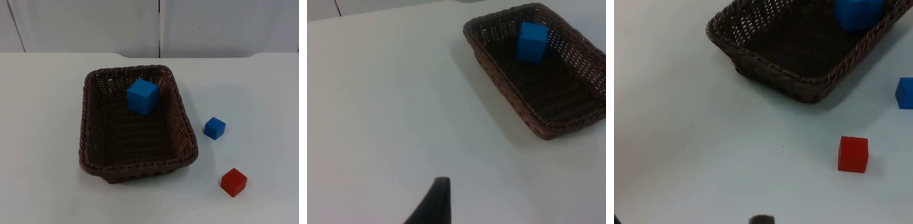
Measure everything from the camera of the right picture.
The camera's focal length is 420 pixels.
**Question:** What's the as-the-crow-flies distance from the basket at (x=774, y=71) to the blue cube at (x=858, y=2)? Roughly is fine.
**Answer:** Around 18 centimeters, point to point.

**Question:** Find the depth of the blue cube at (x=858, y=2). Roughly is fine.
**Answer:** Depth: 58 centimeters.

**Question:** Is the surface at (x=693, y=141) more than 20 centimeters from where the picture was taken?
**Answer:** yep

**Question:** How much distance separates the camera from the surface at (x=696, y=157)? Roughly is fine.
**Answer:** Close to 48 centimeters.

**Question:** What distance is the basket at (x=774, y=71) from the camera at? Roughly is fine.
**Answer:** Its depth is about 49 centimeters.

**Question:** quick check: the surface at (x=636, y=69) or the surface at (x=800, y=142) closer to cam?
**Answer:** The surface at (x=800, y=142) is closer to the camera.

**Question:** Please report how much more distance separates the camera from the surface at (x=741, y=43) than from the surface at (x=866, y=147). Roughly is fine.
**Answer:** The gap is 13 centimeters.

